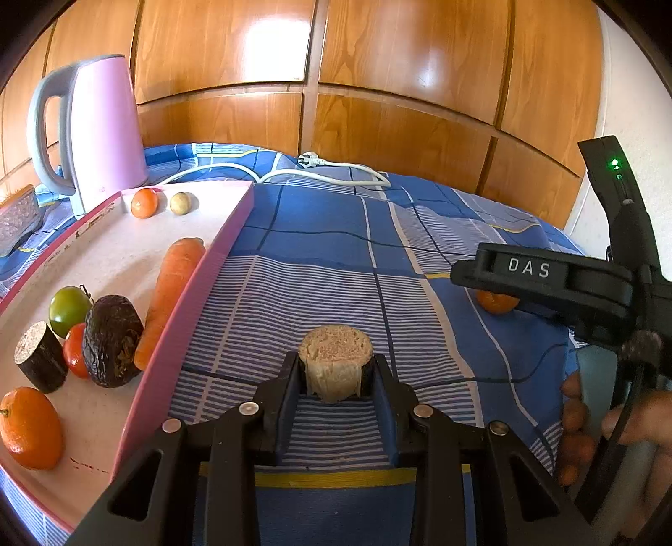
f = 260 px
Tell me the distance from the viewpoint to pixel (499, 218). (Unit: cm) 38.4 centimetres.
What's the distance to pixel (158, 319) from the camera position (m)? Pixel (158, 319) sits about 0.101 metres away.
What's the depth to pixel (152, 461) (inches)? Roughly 1.8 inches.
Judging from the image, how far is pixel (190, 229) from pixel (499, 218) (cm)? Roughly 47.5 centimetres in a straight line.
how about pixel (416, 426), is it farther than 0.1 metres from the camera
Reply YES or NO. NO
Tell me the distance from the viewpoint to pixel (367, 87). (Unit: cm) 35.2 centimetres from the camera.
